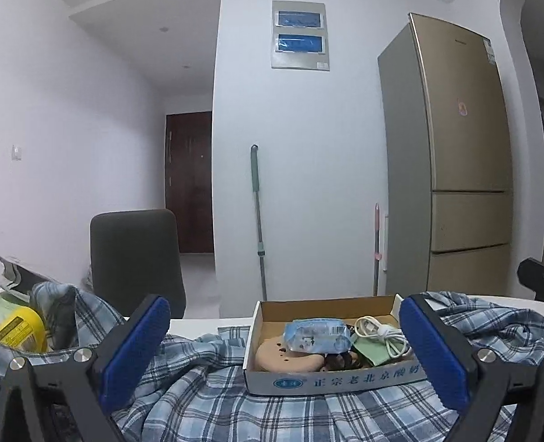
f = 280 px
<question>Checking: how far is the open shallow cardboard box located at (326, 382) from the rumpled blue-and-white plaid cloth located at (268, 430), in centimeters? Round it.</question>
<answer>Looks like 9 centimeters.</answer>
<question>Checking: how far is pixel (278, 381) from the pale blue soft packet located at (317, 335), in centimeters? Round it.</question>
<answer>Looks like 7 centimeters.</answer>
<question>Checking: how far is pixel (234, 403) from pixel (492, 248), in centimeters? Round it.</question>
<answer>Looks like 131 centimeters.</answer>
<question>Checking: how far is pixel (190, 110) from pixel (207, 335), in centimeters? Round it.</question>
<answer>Looks like 423 centimeters.</answer>
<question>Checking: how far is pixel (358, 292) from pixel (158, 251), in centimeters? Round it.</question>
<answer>Looks like 112 centimeters.</answer>
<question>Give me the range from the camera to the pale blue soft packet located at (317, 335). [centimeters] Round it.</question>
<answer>About 28 centimeters.</answer>
